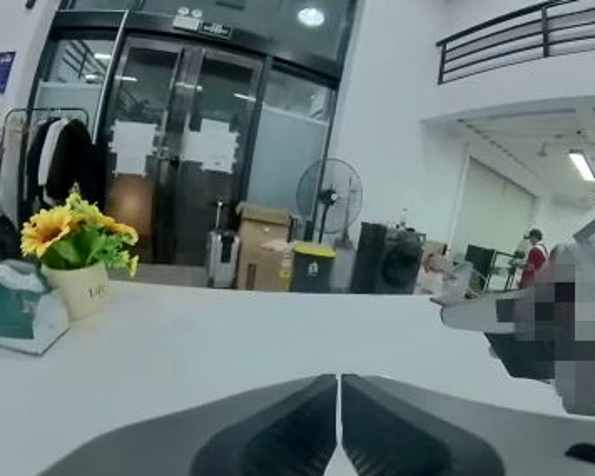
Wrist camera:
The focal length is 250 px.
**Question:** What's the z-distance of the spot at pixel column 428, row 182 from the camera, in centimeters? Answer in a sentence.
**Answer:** In this image, the depth of the spot at pixel column 428, row 182 is roughly 331.3 cm.

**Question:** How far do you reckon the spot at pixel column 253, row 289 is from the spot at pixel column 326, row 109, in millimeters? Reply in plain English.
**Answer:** Straight-line distance, the spot at pixel column 253, row 289 to the spot at pixel column 326, row 109: 2380 mm.

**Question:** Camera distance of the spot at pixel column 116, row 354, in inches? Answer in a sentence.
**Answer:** The distance between the lens and the spot at pixel column 116, row 354 is 11.3 in.

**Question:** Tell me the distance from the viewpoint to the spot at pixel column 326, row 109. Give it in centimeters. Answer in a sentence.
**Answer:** Relative to the camera, the spot at pixel column 326, row 109 sits at a depth of 304.0 cm.

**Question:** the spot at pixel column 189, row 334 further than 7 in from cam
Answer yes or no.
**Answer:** yes

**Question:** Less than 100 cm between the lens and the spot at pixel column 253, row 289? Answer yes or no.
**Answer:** no

